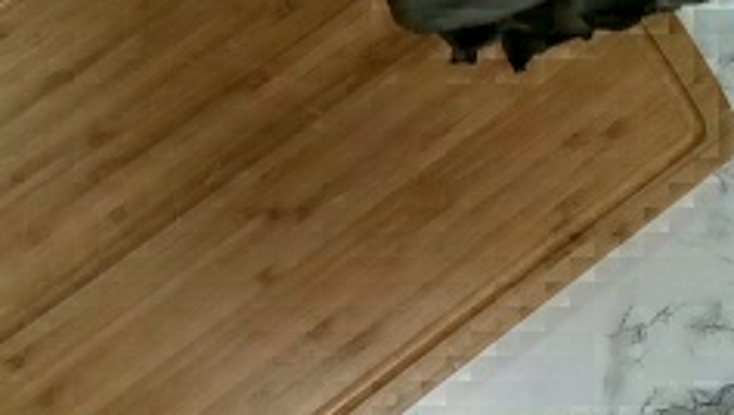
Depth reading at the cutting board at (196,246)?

Estimated at 17.6 in.

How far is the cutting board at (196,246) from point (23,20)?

Approximately 5.7 in.

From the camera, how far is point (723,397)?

Approximately 18.2 in.

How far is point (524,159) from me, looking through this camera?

Depth: 18.2 in.

